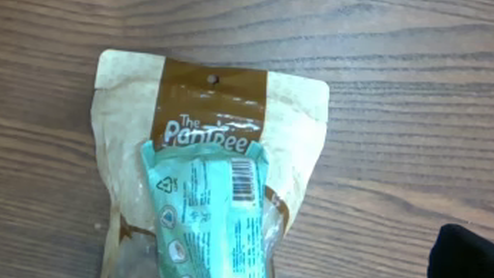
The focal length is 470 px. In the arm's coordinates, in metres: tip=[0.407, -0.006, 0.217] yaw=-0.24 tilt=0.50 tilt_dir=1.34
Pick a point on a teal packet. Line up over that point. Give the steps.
Teal packet: pixel (205, 178)
Going straight down, the gripper lands at: (202, 150)
Gap right in the picture ≈ 0.002 m
Gap up in the picture ≈ -0.014 m
Picture right, in the arm's axes = (cos(yaw), sin(yaw)) = (cos(-0.24), sin(-0.24)) = (0.971, -0.238)
Picture up, in the arm's axes = (-sin(yaw), cos(yaw)) = (0.238, 0.971)
Move = gap right · picture right + gap up · picture up = 0.002 · (0.971, -0.238) + (-0.014) · (0.238, 0.971) = (-0.001, -0.014) m
New position = tip + move = (0.407, -0.006) + (-0.001, -0.014) = (0.406, -0.020) m
Distance to move = √((-0.001)² + (-0.014)²) = 0.014 m
Already lined up (within 0.02 m)? 0.014 < 0.02, so yes
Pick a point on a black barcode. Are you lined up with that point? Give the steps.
Black barcode: pixel (244, 165)
Going straight down, the gripper lands at: (202, 150)
Gap right in the picture ≈ 0.025 m
Gap up in the picture ≈ -0.008 m
Picture right, in the arm's axes = (cos(yaw), sin(yaw)) = (cos(-0.24), sin(-0.24)) = (0.971, -0.238)
Picture up, in the arm's axes = (-sin(yaw), cos(yaw)) = (0.238, 0.971)
Move = gap right · picture right + gap up · picture up = 0.025 · (0.971, -0.238) + (-0.008) · (0.238, 0.971) = (0.022, -0.014) m
New position = tip + move = (0.407, -0.006) + (0.022, -0.014) = (0.429, -0.020) m
Distance to move = √(0.022² + (-0.014)²) = 0.026 m
Lined up (within 0.02 m)? 0.026 ≥ 0.02, so no
